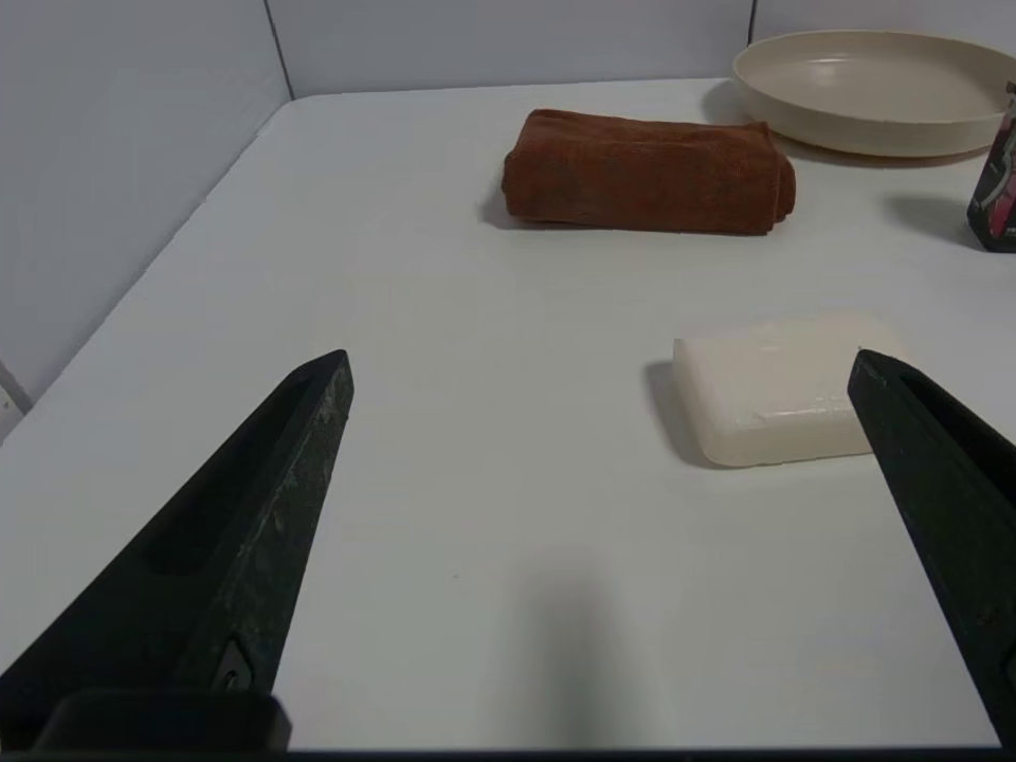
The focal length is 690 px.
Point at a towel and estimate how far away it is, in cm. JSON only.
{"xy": [648, 173], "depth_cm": 37.5}
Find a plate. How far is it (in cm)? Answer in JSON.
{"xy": [878, 89], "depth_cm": 52.5}
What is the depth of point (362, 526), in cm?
24.6
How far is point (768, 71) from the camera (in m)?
0.539
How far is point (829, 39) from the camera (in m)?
0.551
